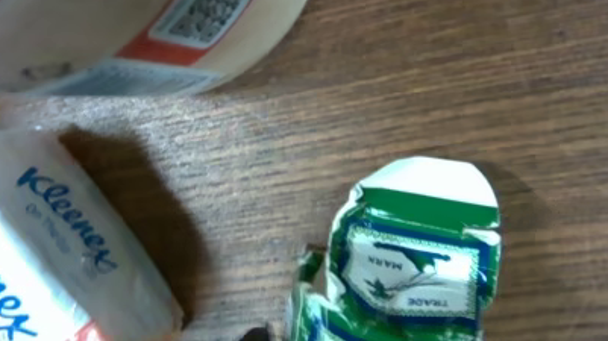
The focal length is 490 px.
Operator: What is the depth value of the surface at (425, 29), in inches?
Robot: It's about 3.6 in away.
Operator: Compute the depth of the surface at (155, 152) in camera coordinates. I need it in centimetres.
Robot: Looks like 11.2 cm.
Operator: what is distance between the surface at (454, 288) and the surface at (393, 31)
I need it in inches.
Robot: About 1.9 in.
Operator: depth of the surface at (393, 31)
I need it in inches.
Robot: 3.6 in from the camera.
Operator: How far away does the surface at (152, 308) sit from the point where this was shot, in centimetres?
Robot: 10.6 cm from the camera.
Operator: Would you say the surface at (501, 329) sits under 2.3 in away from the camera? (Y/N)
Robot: N
